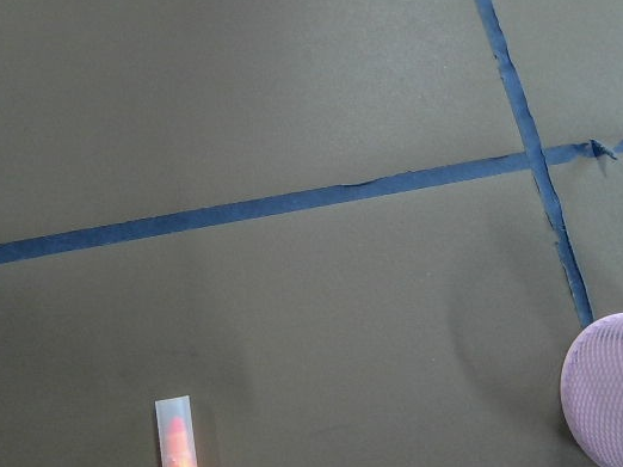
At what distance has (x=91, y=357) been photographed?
0.861 ft

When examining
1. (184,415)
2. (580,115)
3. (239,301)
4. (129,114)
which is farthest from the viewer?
(580,115)

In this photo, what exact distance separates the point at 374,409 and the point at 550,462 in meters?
0.089

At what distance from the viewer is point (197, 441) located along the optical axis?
257 mm

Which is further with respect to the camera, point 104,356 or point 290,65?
point 290,65

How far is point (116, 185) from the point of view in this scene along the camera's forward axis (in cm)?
28.5

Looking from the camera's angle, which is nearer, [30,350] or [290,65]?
[30,350]

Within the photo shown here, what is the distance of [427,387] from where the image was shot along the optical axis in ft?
0.897

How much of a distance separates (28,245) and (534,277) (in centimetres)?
25.9

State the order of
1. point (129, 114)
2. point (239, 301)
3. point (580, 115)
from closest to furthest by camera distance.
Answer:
point (239, 301)
point (129, 114)
point (580, 115)

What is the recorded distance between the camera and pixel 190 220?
0.931 feet

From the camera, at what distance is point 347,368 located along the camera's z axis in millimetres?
272

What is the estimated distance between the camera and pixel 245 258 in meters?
0.281

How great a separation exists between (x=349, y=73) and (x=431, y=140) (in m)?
0.059

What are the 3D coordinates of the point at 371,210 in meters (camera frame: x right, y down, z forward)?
(0.032, -0.012, 0.294)

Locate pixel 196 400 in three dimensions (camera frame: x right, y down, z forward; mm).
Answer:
(-55, 80, 262)

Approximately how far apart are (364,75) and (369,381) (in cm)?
16.6

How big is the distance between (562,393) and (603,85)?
17.7 centimetres

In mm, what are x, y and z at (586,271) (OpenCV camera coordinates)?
(145, 20, 297)

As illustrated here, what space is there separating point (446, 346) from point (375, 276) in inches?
1.96

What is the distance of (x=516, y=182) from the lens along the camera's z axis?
306 millimetres

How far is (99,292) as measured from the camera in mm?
271

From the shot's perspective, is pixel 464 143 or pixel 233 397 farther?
pixel 464 143
